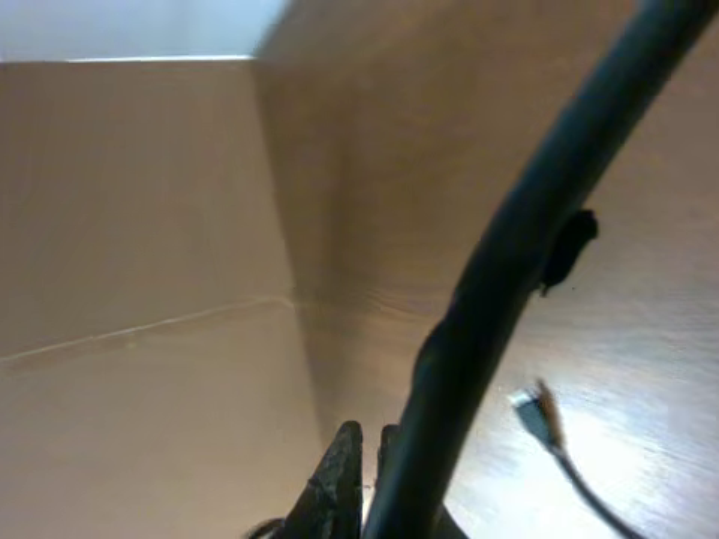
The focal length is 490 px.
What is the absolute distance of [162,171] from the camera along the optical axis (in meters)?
0.77

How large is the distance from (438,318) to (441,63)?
0.24 m

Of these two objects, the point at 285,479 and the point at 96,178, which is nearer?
the point at 96,178

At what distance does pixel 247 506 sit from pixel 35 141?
0.66 meters

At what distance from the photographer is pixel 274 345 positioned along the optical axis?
2.807 feet

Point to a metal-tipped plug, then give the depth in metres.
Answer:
(541, 415), 0.387 metres

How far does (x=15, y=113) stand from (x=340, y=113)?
0.47 meters

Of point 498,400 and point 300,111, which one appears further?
point 300,111

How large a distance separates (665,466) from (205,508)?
0.73m

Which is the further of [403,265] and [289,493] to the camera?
[289,493]

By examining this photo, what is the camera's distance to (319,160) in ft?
2.18

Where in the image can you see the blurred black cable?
(501, 285)

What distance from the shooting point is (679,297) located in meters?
0.27

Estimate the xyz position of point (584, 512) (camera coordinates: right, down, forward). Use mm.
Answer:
(175, 188, 368)

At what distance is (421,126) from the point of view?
0.45m

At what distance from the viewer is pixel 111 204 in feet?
2.44

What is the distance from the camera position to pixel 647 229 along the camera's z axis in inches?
10.97

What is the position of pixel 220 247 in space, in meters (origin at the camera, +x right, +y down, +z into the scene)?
(-0.228, -0.036, 0.811)

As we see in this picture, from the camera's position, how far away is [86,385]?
730mm
